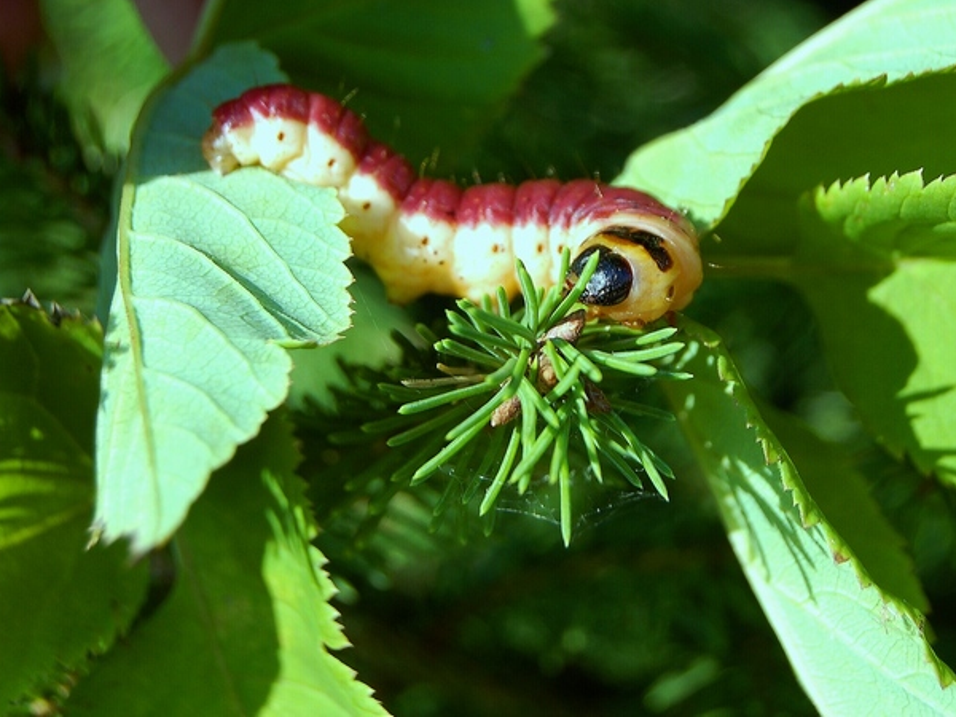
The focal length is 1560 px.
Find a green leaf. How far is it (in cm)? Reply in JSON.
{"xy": [206, 303], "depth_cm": 13.8}
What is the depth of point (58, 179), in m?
0.191
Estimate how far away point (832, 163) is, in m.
0.155
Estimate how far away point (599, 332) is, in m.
0.139
